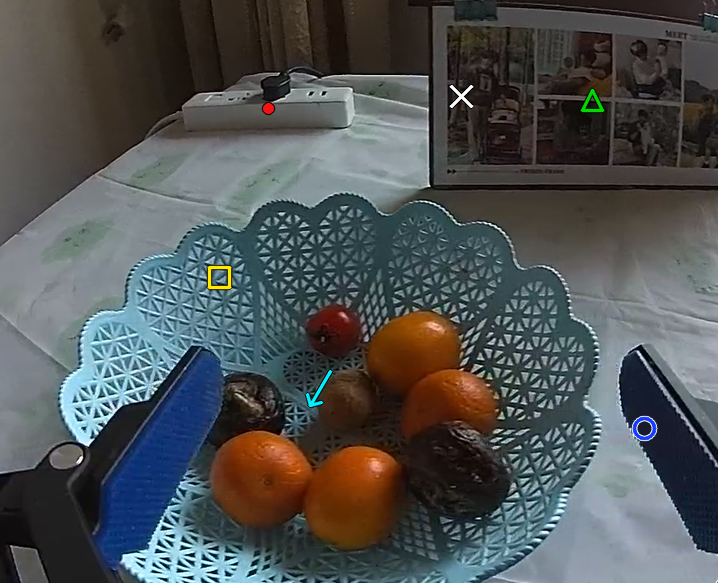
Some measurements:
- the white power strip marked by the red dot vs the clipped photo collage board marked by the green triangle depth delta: 14.2 cm
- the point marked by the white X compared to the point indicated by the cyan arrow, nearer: the point indicated by the cyan arrow
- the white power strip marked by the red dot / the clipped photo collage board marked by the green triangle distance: 30.9 cm
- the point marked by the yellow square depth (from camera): 25.7 cm
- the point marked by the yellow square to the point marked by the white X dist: 21.9 cm
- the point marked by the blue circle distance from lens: 9.1 cm
